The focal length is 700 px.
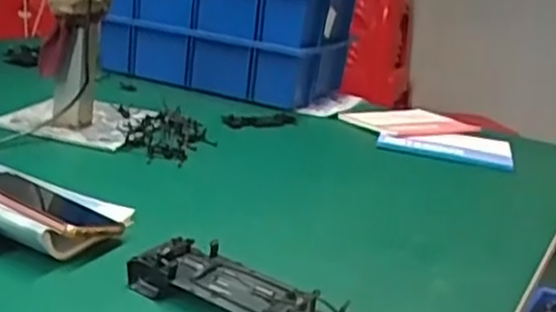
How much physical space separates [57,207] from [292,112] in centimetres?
57.2

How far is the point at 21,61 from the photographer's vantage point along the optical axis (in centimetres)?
127.1

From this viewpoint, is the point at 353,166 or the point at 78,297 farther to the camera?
the point at 353,166

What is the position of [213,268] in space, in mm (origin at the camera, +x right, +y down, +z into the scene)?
(-55, 95, 594)

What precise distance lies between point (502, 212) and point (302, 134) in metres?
0.343

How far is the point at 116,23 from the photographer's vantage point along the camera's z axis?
1.303 meters

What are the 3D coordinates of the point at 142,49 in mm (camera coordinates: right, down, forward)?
(-252, -199, 1285)

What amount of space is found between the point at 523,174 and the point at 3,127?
779mm

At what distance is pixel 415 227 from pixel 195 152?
0.424m

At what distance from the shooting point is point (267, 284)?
57.1 centimetres

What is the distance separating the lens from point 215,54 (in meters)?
1.227

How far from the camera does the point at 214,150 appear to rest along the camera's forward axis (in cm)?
98.8

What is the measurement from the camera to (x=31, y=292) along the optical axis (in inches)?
21.88

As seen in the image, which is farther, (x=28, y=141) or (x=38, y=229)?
(x=28, y=141)

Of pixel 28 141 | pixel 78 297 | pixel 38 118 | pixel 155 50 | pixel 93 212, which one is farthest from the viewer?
pixel 155 50

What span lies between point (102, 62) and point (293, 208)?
18.90 inches

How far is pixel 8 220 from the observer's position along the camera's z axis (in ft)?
1.949

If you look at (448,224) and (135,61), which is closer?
(448,224)

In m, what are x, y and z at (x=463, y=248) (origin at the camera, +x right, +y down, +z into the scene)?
(0.308, 0.154, 1.193)

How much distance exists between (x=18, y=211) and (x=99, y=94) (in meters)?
0.683

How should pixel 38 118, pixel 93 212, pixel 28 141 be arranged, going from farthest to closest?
1. pixel 38 118
2. pixel 28 141
3. pixel 93 212

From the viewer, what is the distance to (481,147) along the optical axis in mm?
1100

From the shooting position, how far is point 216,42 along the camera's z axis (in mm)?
1214
